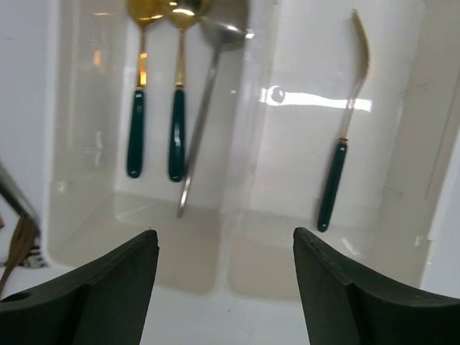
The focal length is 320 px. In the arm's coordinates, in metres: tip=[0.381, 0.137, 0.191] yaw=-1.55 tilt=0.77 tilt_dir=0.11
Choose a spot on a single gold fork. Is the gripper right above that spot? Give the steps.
Single gold fork: pixel (343, 144)
Where the gripper would land: (238, 210)
Error right in the image ≈ 0.089 m
Error up in the image ≈ 0.047 m
Image right, in the arm's axes = (cos(yaw), sin(yaw)) = (cos(-1.55), sin(-1.55)) = (0.021, -1.000)
Image up, in the arm's axes = (-sin(yaw), cos(yaw)) = (1.000, 0.021)
Move = error right · image right + error up · image up = 0.089 · (0.021, -1.000) + 0.047 · (1.000, 0.021) = (0.049, -0.088) m
Target = tip + move = (0.381, 0.137) + (0.049, -0.088) = (0.430, 0.049) m
Distance to move = √(0.049² + (-0.088)²) = 0.101 m
Lined up (within 0.02 m)? 0.101 ≥ 0.02, so no
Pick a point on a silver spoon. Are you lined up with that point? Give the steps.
Silver spoon: pixel (207, 96)
Where the gripper would land: (238, 210)
Error right in the image ≈ -0.035 m
Error up in the image ≈ 0.094 m
Image right, in the arm's axes = (cos(yaw), sin(yaw)) = (cos(-1.55), sin(-1.55)) = (0.021, -1.000)
Image up, in the arm's axes = (-sin(yaw), cos(yaw)) = (1.000, 0.021)
Move = error right · image right + error up · image up = -0.035 · (0.021, -1.000) + 0.094 · (1.000, 0.021) = (0.093, 0.037) m
Target = tip + move = (0.381, 0.137) + (0.093, 0.037) = (0.474, 0.174) m
Distance to move = √(0.093² + 0.037²) = 0.100 m
Lined up (within 0.02 m)? 0.100 ≥ 0.02, so no
